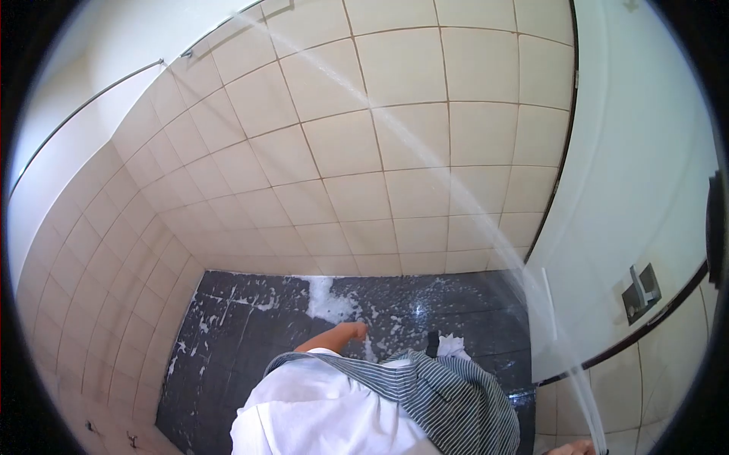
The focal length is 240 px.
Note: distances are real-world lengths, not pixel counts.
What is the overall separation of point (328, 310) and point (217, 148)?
1.29 metres

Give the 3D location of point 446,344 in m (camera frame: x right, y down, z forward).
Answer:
(0.168, 0.244, 0.436)

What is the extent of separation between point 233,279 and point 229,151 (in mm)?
1489

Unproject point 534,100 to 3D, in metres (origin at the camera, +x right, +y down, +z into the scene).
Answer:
(0.686, -0.529, 0.665)

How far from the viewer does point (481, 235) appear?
1.28m

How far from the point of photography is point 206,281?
7.046 ft

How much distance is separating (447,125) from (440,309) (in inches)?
43.97

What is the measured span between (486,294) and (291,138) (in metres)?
1.57

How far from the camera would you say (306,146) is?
100.0 centimetres

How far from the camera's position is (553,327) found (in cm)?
82.8

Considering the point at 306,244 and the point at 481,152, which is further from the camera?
the point at 306,244

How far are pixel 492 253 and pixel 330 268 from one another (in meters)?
1.18

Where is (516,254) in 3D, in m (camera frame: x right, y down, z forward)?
(0.996, 0.165, 1.333)

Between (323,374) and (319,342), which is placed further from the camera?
(319,342)

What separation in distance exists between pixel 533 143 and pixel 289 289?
1905mm

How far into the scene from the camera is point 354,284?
1.70m

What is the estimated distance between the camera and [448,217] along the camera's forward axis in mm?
1223

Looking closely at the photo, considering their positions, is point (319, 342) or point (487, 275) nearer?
point (319, 342)

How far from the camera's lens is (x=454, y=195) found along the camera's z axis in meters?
1.10

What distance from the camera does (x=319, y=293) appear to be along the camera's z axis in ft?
5.57

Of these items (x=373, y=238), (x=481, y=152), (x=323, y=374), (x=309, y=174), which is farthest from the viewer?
(x=373, y=238)

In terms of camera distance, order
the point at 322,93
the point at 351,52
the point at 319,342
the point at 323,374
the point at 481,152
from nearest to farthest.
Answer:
the point at 323,374, the point at 319,342, the point at 351,52, the point at 322,93, the point at 481,152

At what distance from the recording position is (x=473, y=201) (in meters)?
1.11
